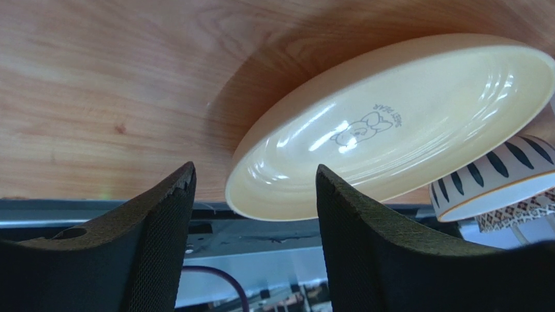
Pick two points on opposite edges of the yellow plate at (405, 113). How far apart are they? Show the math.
Actual size ~ 16.8 cm
Edge pixels: (225, 191), (546, 54)
Size in the image = sqrt((546 - 225)**2 + (191 - 54)**2) = 349 px
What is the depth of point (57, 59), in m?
0.125
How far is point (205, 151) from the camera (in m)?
0.209
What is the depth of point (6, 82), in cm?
12.9
